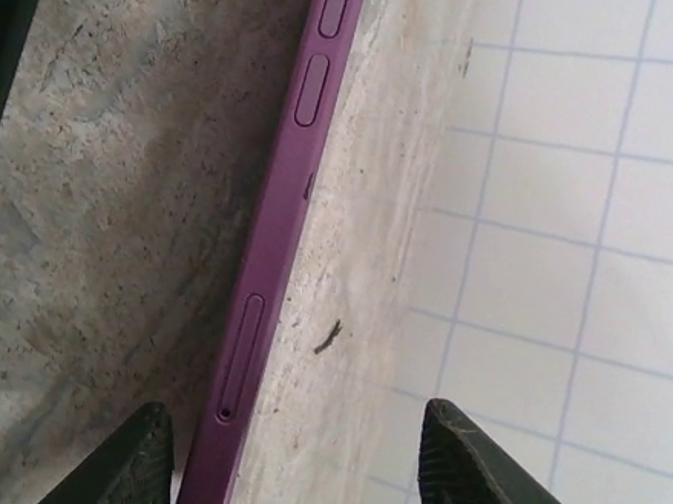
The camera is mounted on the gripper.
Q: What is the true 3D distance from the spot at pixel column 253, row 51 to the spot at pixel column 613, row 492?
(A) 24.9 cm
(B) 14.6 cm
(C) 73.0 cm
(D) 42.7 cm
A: (D)
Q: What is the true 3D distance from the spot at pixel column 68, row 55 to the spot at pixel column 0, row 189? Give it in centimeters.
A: 2.0 cm.
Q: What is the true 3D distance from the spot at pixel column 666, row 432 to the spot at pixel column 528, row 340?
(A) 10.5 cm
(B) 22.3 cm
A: (A)
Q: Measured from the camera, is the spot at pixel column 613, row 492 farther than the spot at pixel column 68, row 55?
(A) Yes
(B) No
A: (A)
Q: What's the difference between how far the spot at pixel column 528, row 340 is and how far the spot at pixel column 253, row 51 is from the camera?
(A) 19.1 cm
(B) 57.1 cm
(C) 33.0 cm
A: (C)
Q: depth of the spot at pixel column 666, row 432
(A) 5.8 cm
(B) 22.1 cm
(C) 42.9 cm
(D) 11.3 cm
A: (C)
